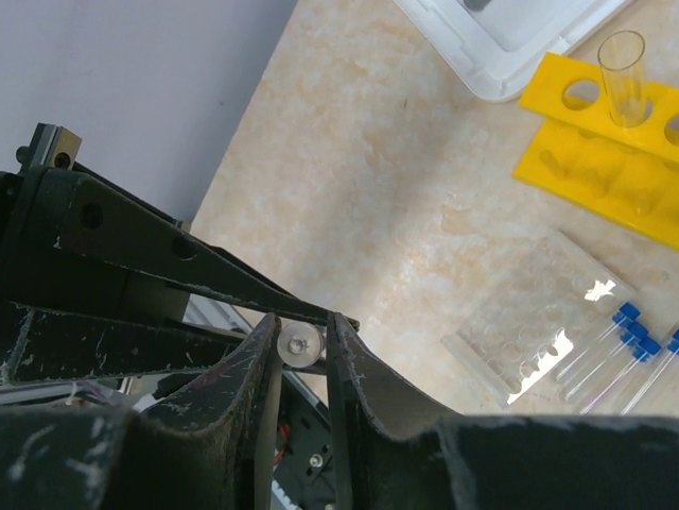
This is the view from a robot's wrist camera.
[request] distance from camera to the spot at pixel (573, 153) (millimeters)?
[reply] 375 millimetres.
[request] What's the camera's distance to the spot at pixel (512, 227) (millimeters)?
[reply] 411 millimetres.
[request] Check which of the spot at pixel (625, 27) and the spot at pixel (379, 226) is farther from the camera.
[reply] The spot at pixel (379, 226).
[request] Who's closer to the camera, the spot at pixel (591, 249) or the spot at pixel (68, 91)?
[reply] The spot at pixel (591, 249).
[request] Estimate the camera's range to the spot at pixel (500, 46). I need it in millimeters.
[reply] 421 millimetres.
